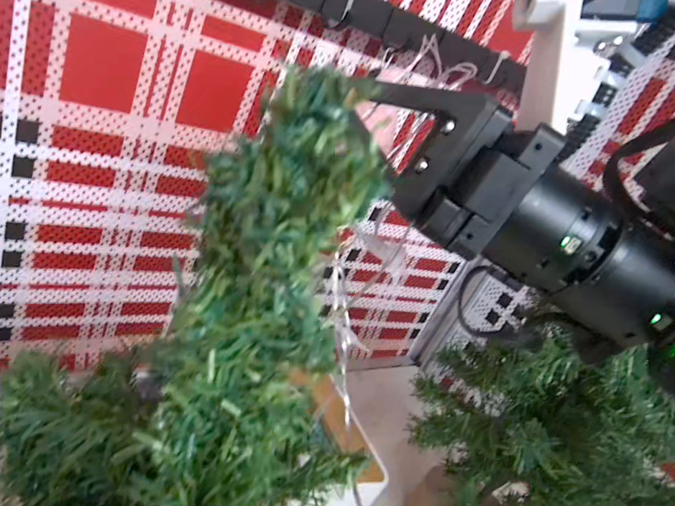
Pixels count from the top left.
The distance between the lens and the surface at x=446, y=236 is 258 millimeters.
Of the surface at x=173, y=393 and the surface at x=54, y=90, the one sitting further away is the surface at x=54, y=90.
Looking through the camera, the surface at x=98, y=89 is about 410 millimeters away.
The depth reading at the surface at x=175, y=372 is 155 millimeters.
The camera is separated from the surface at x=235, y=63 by 480 millimeters.
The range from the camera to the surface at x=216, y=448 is 157 millimeters.
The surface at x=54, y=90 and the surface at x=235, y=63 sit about 175 millimeters from each other.
